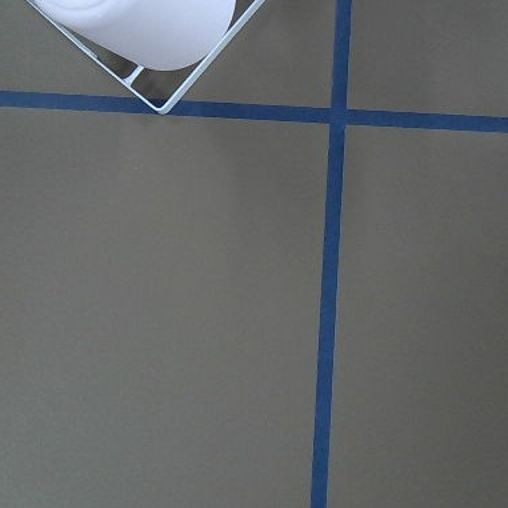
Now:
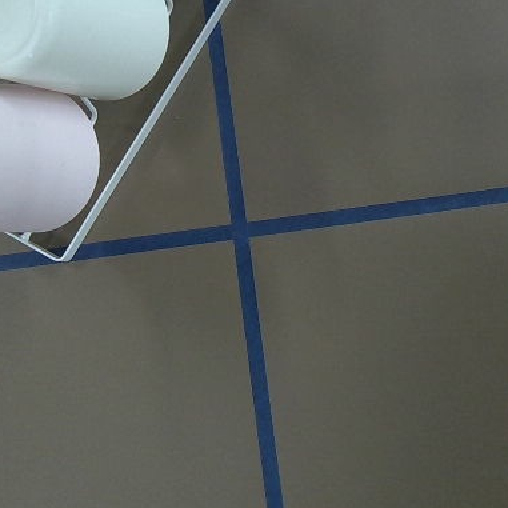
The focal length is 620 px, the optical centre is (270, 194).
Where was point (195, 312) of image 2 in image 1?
[280, 187]
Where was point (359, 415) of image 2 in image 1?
[420, 313]
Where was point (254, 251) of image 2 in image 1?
[348, 138]
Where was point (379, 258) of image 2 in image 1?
[470, 168]
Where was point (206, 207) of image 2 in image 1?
[308, 86]
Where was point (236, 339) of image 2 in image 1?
[315, 219]
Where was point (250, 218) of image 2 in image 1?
[350, 105]
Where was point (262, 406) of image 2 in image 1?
[328, 286]
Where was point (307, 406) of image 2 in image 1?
[372, 295]
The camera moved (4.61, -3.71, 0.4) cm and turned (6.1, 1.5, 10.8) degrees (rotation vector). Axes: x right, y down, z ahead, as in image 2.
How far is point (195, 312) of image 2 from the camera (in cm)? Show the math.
In image 1: (280, 187)
Lens distortion: small
With the camera's turn undone = (280, 187) rotated by (-6.1, -1.5, -10.8) degrees = (269, 253)
Parallax in x = 269 − 195 = 74 px
Pixels from centre = 269 − 270 = -1 px
Depth = (focal length × move right − pixels from centre × move ahead) ÷ parallax = (620 × 4.61 − (-1) × 0.4) ÷ 74 = (2858.2 − (-0.4)) ÷ 74 = 2858.6 ÷ 74 = 38.6 cm
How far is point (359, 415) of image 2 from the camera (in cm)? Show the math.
In image 1: (420, 313)
Lens distortion: small
With the camera's turn undone = (420, 313) rotated by (-6.1, -1.5, -10.8) degrees = (433, 352)
Parallax in x = 433 − 359 = 74 px
Pixels from centre = 433 − 270 = 163 px
Depth = (focal length × move right − pixels from centre × move ahead) ÷ parallax = (620 × 4.61 − 163 × 0.4) ÷ 74 = (2858.2 − 65.2) ÷ 74 = 2793 ÷ 74 = 37.7 cm
